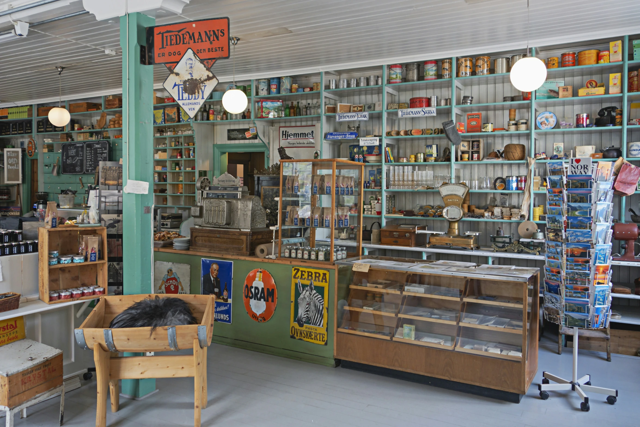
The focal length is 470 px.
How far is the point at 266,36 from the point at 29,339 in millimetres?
3958

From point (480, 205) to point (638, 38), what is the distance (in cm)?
260

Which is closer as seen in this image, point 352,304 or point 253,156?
point 352,304

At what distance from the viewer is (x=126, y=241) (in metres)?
3.74

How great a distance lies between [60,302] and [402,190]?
4300 millimetres

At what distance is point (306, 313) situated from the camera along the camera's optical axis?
4504 millimetres

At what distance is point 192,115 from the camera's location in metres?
3.44

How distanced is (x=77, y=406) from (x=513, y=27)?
5.50 meters

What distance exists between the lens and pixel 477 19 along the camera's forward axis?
4.94 meters

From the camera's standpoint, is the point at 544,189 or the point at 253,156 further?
the point at 253,156

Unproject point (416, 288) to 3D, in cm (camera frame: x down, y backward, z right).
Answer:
(64, -405, 83)

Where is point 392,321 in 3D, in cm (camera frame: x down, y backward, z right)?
(94, -412, 63)

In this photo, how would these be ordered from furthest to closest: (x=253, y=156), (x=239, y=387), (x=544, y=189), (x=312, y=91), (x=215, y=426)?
(x=253, y=156) > (x=312, y=91) > (x=544, y=189) > (x=239, y=387) > (x=215, y=426)

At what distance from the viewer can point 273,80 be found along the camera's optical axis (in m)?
7.37

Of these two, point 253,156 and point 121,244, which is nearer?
point 121,244

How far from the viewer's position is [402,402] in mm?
3654

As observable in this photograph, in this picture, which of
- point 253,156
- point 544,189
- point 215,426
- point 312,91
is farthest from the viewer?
point 253,156

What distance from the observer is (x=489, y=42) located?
5.73 metres

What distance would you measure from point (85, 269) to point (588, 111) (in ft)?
19.2

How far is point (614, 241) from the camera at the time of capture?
566cm

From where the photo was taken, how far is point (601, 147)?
575 cm

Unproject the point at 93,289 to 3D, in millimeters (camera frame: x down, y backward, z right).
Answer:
(640, -3973, -1905)

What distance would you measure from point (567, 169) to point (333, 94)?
13.2 feet
